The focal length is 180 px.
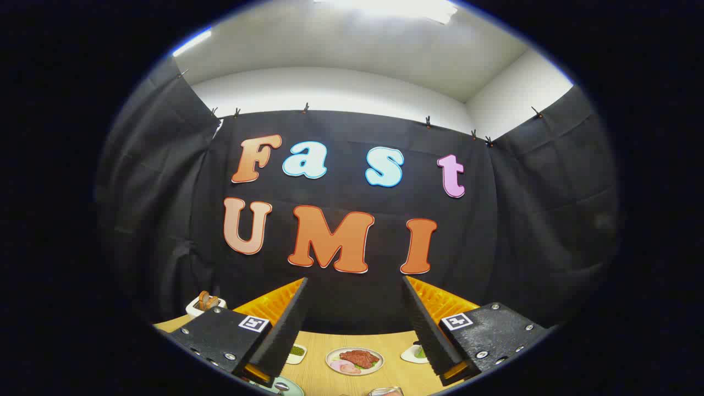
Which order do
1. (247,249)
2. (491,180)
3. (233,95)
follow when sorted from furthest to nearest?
(233,95)
(491,180)
(247,249)

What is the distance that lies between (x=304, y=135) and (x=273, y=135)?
19.0 cm

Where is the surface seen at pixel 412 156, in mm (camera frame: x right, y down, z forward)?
(289, -290, 878)

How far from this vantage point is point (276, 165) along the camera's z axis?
82.1 centimetres

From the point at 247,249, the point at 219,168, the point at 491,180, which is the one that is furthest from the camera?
the point at 491,180

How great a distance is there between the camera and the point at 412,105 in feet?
5.841

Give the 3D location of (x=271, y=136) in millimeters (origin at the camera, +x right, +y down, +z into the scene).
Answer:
(-481, -446, 868)

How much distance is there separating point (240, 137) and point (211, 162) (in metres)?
0.251

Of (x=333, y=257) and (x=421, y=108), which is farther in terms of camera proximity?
(x=421, y=108)

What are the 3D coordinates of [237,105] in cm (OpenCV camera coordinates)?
(-130.1, -124.5, 134.7)

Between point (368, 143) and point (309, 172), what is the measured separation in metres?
0.342

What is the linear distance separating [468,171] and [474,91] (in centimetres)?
204.7

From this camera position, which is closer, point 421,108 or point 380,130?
point 380,130

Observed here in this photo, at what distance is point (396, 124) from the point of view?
3.099 ft

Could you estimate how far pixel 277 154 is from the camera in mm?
839

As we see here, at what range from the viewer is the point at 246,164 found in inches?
31.94

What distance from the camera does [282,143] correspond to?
2.817ft

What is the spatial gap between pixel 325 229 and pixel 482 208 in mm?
838

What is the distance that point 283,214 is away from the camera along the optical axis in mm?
761

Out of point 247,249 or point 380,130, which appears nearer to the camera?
point 247,249

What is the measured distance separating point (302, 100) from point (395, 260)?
184.1cm

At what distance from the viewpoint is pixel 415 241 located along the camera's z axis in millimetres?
776

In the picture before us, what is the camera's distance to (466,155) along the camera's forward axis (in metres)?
0.925
